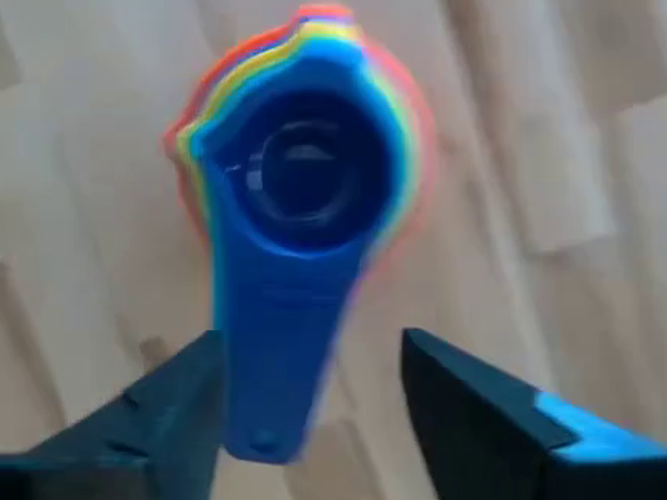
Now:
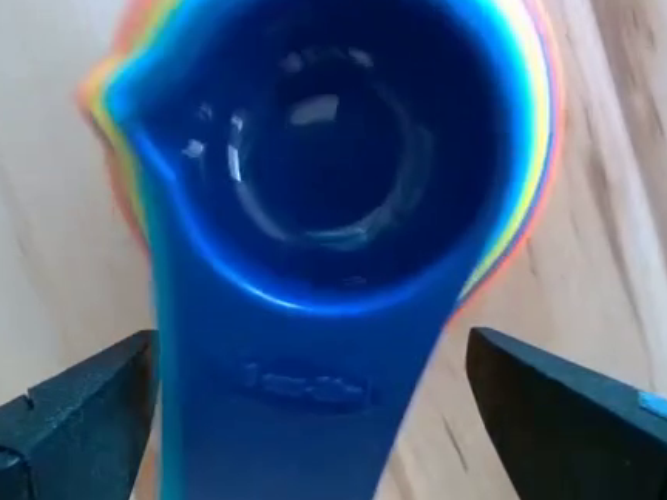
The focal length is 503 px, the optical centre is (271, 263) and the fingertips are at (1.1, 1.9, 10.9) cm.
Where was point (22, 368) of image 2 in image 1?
[84, 318]
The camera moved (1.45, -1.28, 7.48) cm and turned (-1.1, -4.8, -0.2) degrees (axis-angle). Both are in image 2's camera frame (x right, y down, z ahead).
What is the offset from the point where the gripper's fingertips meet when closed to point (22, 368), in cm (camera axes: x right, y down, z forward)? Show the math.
Match in image 1: (84, 318)
Lens distortion: small
Corrected for the turn = (84, 318) rotated by (1.1, 4.8, 0.2) degrees = (131, 306)
Disparity in x = 131 - 22 = 109 px
Pixels from centre = 131 - 271 = -140 px
Depth = (focal length * move right - pixels from centre * move ahead) / disparity = (503 * 1.45 - (-140) * 7.48) / 109 = (729.35 - (-1047.2)) / 109 = 1776.55 / 109 = 16.3 cm
Right of the camera = (x - centre x) * depth / focal length = (22 - 271) * 16.3 / 503 = -8.1 cm
Down from the camera = (y - centre y) * depth / focal length = (368 - 263) * 16.3 / 503 = 3.4 cm
Offset = (right, down, depth) - fingertips = (-8.1, 3.4, 16.3) - (1.1, 1.9, 10.9) = (-9.2, 1.5, 5.4) cm
Between the fingers? no
